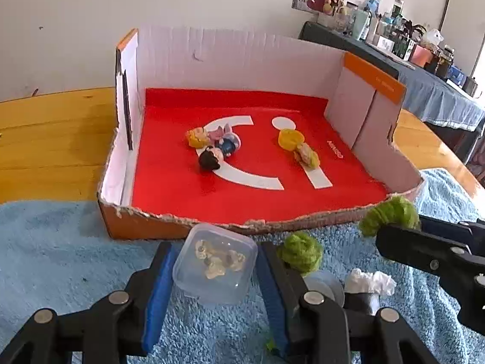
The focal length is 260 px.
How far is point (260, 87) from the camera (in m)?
0.326
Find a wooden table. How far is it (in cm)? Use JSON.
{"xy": [35, 142], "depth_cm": 26.7}
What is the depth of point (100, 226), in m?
0.186
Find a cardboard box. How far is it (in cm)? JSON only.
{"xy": [236, 60], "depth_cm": 30.1}
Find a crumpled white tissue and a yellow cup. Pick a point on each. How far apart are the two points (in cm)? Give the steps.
Crumpled white tissue: pixel (369, 281), depth ≈ 15.4 cm
Yellow cup: pixel (289, 138), depth ≈ 28.9 cm
Offset across the image ≈ 12.3 cm
Depth offset = 28.9 - 15.4 = 13.5 cm
Total distance = √(offset across the image² + depth offset²) = √(12.3² + 13.5²) = 18.3 cm
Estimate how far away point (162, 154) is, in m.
0.258
